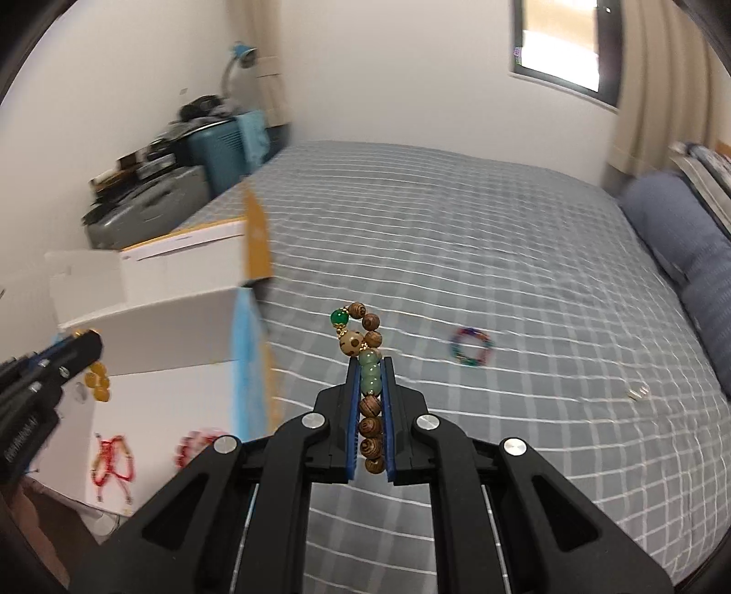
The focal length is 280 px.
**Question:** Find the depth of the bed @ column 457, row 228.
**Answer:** About 25.4 in.

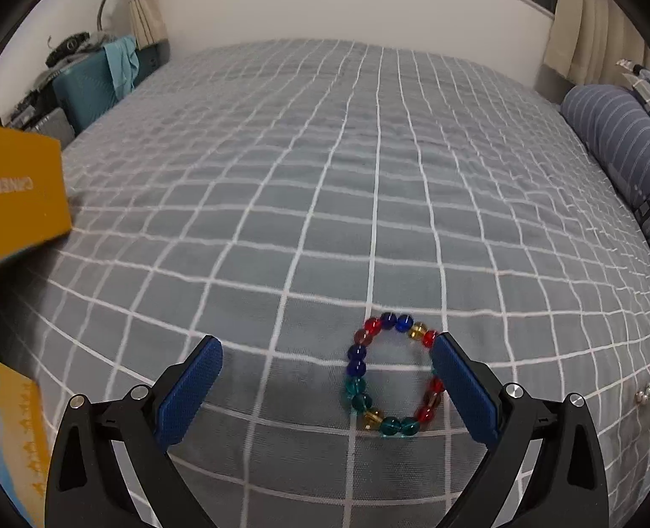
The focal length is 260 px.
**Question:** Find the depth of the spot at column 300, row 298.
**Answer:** About 6.0 in.

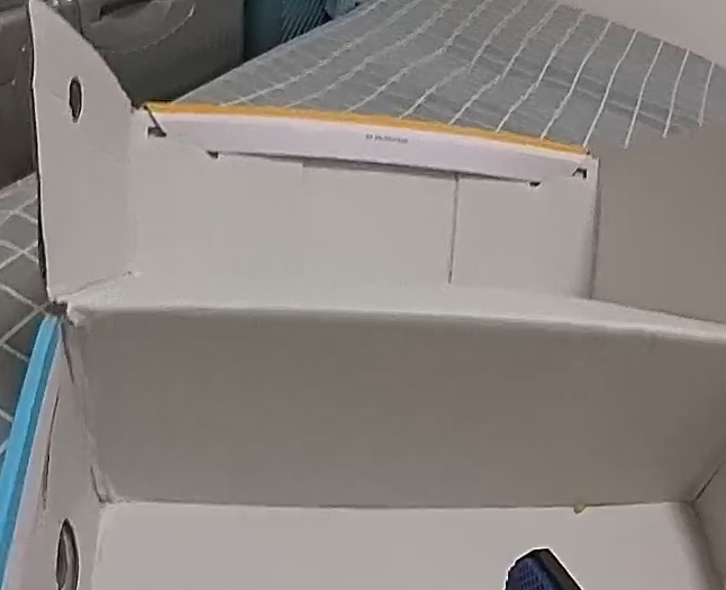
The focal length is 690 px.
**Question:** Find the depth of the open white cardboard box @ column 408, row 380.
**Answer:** About 10.7 in.

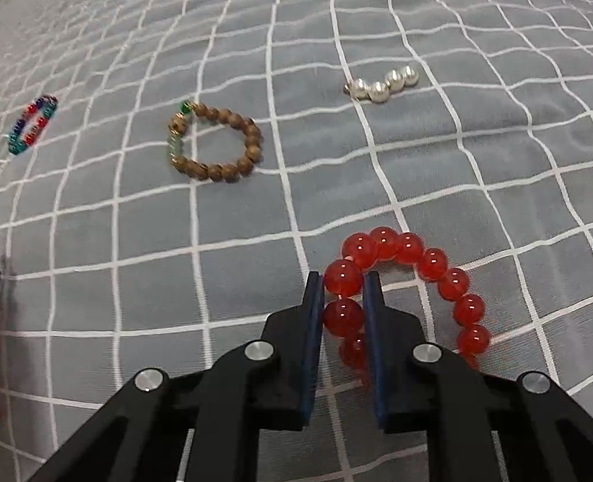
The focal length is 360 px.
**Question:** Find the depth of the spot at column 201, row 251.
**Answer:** About 6.6 in.

